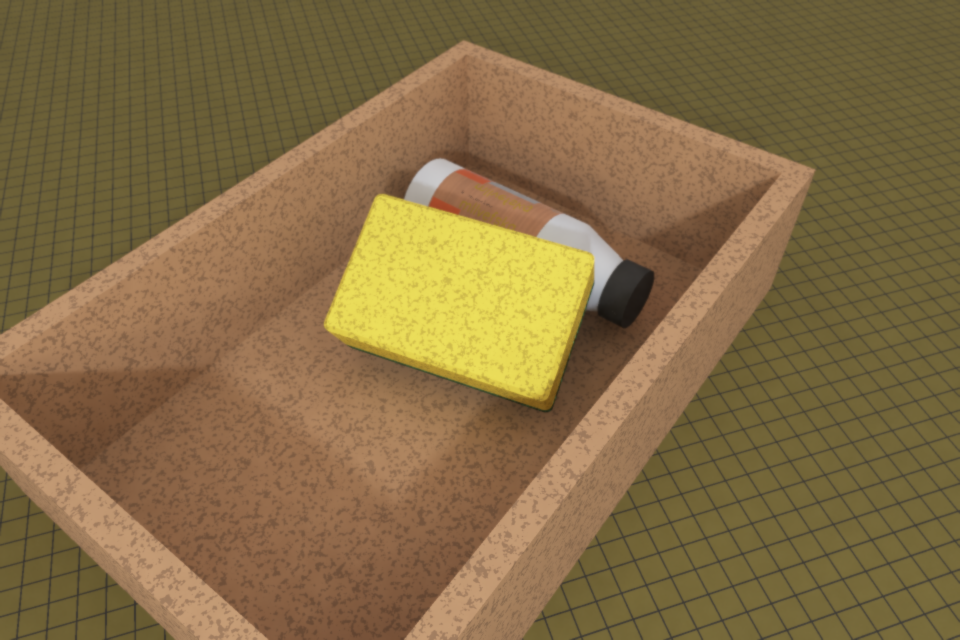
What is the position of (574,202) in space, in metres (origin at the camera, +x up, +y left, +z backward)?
(0.066, -0.053, -0.432)

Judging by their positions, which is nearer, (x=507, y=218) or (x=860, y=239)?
(x=507, y=218)

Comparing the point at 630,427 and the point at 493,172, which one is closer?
the point at 630,427

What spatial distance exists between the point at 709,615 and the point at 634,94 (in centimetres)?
36.0

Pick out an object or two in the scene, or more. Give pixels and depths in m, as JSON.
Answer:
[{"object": "sponge", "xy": [463, 300], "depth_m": 0.321}]

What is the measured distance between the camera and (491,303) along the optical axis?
1.045ft

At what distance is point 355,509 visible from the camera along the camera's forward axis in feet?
1.016

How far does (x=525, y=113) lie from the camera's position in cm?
41.4

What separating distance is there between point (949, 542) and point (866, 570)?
1.50 inches

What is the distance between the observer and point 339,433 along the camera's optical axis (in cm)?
33.5

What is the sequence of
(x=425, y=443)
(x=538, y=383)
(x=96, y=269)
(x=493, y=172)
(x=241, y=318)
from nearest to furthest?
(x=538, y=383) < (x=425, y=443) < (x=241, y=318) < (x=96, y=269) < (x=493, y=172)

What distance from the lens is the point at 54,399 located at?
0.974 feet

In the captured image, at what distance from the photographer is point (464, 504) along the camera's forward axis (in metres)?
0.311

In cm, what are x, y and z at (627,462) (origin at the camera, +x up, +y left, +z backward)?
(-5.4, -5.6, -29.0)

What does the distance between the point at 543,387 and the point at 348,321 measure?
0.088 metres

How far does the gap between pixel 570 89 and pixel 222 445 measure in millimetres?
240

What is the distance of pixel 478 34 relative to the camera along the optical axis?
586 mm

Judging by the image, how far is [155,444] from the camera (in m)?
0.332
